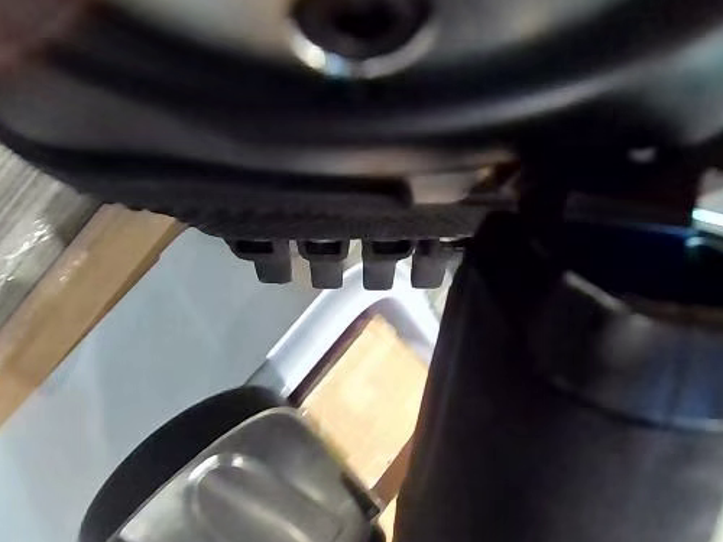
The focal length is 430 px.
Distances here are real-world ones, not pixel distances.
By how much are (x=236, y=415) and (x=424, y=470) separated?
0.643 ft

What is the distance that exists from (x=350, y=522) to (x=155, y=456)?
21.8cm

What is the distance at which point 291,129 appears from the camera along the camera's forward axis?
5.0cm

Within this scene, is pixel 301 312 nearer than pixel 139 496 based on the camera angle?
No

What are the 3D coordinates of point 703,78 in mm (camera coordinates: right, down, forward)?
(34, -19, 47)

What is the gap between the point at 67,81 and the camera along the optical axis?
0.047 m

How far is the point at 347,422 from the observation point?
1.094ft

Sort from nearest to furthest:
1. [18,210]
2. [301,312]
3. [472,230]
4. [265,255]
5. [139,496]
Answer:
[472,230] < [265,255] < [139,496] < [301,312] < [18,210]

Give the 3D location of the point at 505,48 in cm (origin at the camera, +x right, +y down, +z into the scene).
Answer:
(1.4, -2.1, 4.5)

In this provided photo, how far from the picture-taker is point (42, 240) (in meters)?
0.642

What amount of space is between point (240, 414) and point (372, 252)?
15.3 centimetres

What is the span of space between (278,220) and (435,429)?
41mm

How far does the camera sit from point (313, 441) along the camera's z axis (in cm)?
30.2

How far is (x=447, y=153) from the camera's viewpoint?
0.053m

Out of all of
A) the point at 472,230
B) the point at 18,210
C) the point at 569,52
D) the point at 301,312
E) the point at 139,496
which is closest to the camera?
the point at 569,52

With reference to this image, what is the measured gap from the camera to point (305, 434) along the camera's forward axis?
29.4 centimetres

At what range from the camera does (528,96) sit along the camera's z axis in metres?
0.047

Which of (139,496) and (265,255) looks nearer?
(265,255)

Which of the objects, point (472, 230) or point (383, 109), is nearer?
point (383, 109)

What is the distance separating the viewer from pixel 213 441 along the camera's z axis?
0.724 ft

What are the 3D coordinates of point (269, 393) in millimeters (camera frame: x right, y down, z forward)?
(-55, 75, 254)

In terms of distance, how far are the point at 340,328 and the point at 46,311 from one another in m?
0.499

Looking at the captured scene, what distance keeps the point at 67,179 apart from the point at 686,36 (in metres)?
0.069
